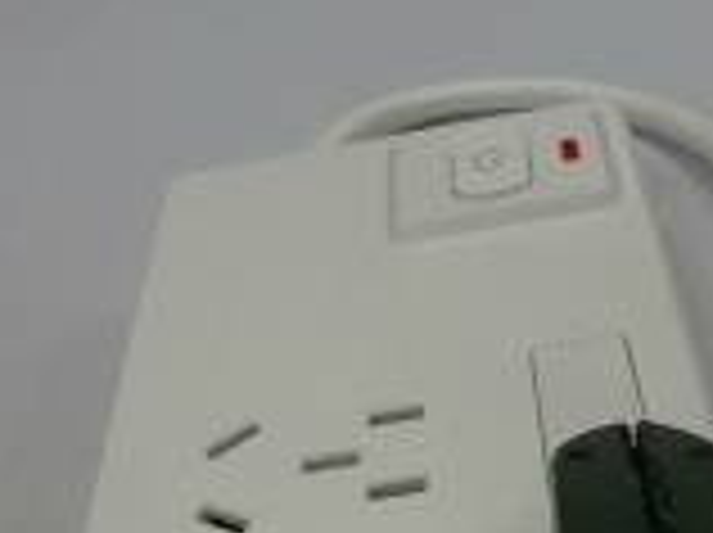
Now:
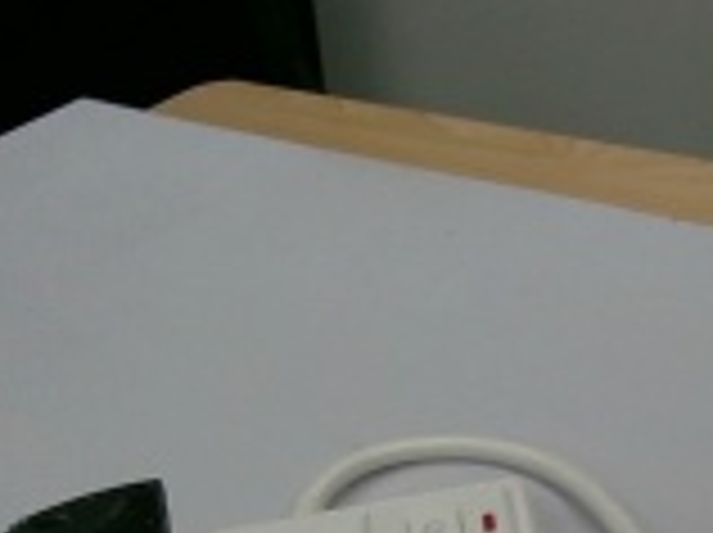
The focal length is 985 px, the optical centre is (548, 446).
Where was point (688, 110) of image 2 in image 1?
out of view
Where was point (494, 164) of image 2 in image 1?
out of view
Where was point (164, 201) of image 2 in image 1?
out of view
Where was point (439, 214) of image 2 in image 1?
out of view
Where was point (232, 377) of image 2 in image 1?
[231, 29]
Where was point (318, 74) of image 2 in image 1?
out of view
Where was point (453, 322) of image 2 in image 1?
out of view
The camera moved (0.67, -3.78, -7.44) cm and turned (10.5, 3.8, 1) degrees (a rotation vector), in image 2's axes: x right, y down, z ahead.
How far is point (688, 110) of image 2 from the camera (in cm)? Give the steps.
In image 1: out of view, so can't triangulate
Estimated depth ≈ 149.7 cm
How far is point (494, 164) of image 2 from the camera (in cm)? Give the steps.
In image 1: out of view, so can't triangulate
Estimated depth ≈ 50.4 cm
